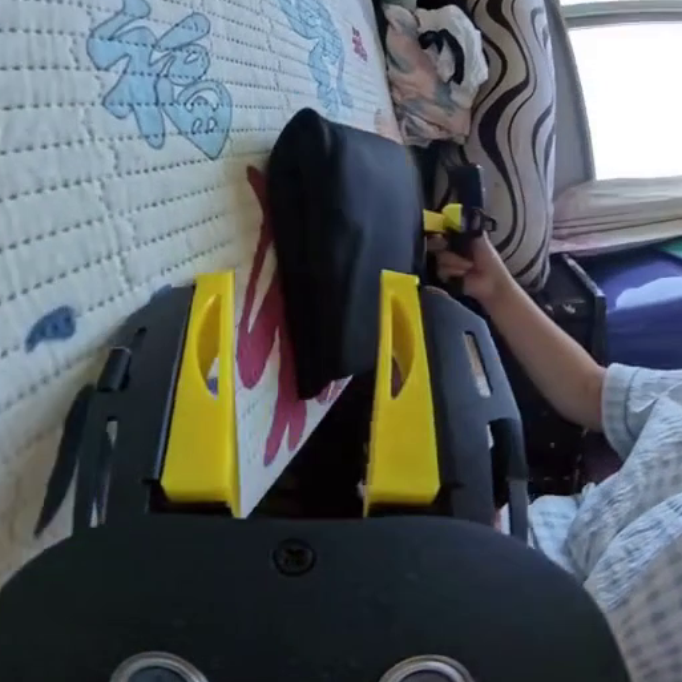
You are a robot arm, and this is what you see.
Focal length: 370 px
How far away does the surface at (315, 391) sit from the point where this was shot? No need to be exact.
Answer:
25 cm
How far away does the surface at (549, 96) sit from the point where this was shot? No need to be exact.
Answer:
71 cm
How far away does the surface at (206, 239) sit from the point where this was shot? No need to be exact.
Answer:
17 cm
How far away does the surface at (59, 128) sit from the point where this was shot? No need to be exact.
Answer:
9 cm
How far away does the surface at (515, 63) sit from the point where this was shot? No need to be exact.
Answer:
64 cm
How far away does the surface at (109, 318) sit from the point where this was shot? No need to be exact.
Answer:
12 cm
